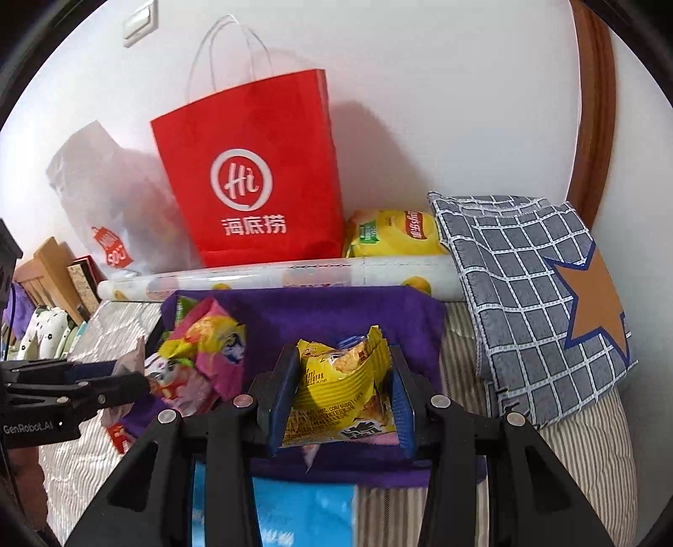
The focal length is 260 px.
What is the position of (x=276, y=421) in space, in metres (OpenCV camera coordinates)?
(-0.021, 0.043, 0.073)

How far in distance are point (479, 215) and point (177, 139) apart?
413 millimetres

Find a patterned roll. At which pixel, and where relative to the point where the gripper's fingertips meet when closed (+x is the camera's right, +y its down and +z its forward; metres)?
(278, 273), offset (-0.079, -0.053, 0.180)

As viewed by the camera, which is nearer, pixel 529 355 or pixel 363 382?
pixel 363 382

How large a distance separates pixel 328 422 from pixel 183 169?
0.335 meters

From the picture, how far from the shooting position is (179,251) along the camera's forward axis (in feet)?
1.201

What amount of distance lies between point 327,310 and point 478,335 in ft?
0.561

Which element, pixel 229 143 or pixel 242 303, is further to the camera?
pixel 242 303

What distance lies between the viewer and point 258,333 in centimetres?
29.7

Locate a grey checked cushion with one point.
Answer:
(534,294)

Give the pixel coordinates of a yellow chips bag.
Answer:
[396, 235]

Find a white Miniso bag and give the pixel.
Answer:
(105, 201)

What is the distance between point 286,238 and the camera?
33.1 cm

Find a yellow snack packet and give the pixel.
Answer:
[341, 396]

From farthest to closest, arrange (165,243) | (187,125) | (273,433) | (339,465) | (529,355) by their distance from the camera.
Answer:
(165,243) → (187,125) → (529,355) → (339,465) → (273,433)

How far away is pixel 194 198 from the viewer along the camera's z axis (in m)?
0.298

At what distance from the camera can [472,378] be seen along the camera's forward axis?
0.780ft

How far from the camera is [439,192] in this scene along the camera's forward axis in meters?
0.393

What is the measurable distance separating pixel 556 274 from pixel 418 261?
20.0 cm

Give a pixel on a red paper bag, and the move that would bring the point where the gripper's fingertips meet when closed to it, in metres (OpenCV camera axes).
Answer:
(253, 180), offset (-0.107, -0.163, 0.148)

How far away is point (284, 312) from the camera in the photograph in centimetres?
31.1

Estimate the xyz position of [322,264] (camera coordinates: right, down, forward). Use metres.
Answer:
(-0.023, -0.026, 0.307)

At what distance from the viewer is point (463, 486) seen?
42mm
